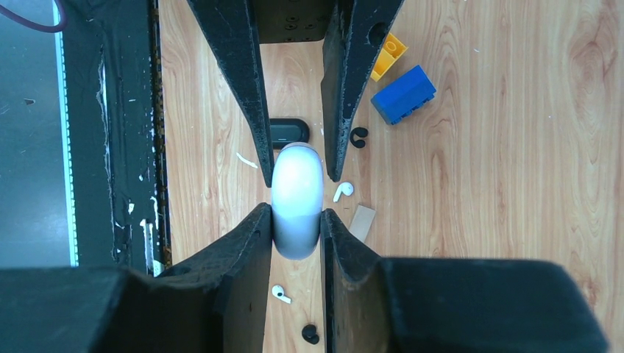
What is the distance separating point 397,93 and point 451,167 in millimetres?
123

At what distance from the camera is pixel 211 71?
1.362 ft

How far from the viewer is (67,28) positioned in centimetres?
41.7

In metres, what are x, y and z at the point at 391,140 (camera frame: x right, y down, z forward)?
(0.107, -0.044, 0.409)

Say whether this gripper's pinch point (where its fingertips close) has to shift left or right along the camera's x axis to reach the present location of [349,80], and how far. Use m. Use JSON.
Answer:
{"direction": "right", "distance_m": 0.023}

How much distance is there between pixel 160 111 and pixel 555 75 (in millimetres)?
518

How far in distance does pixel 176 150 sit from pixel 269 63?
17.0 centimetres

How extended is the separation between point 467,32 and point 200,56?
13.58 inches

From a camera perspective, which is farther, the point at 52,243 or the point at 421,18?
the point at 52,243

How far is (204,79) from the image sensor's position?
416 mm

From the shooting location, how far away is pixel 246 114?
0.444ft

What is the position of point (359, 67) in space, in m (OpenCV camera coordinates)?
(0.020, -0.043, 0.127)

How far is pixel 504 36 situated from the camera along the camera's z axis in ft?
1.292

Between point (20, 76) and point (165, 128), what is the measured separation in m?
0.213

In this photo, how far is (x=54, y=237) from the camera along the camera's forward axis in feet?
1.442

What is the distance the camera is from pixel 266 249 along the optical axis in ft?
0.395

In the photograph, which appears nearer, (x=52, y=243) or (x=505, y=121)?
(x=505, y=121)

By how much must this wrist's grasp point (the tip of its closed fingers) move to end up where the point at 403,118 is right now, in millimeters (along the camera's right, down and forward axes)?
(123, -88, 239)

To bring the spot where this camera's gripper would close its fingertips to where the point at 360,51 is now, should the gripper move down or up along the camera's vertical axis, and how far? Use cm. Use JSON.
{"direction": "up", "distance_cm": 6.6}

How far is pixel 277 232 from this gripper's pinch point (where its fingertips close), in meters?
0.017

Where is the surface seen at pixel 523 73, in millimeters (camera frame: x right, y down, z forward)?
(272, -128, 395)

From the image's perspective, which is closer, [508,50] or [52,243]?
[508,50]

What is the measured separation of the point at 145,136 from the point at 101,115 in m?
0.066

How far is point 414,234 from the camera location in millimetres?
415

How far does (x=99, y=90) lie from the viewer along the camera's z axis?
418 mm
